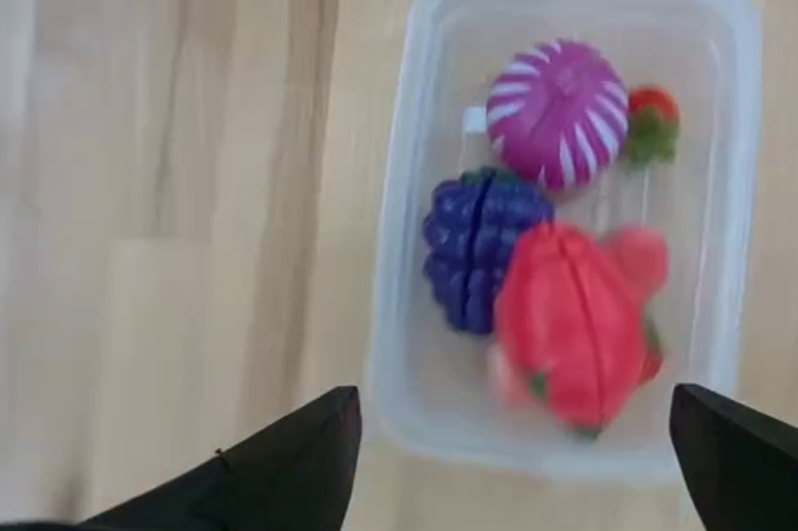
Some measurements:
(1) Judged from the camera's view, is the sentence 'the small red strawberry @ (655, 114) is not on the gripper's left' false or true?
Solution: true
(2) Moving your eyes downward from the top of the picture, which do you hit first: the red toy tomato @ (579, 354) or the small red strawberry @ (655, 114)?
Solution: the small red strawberry
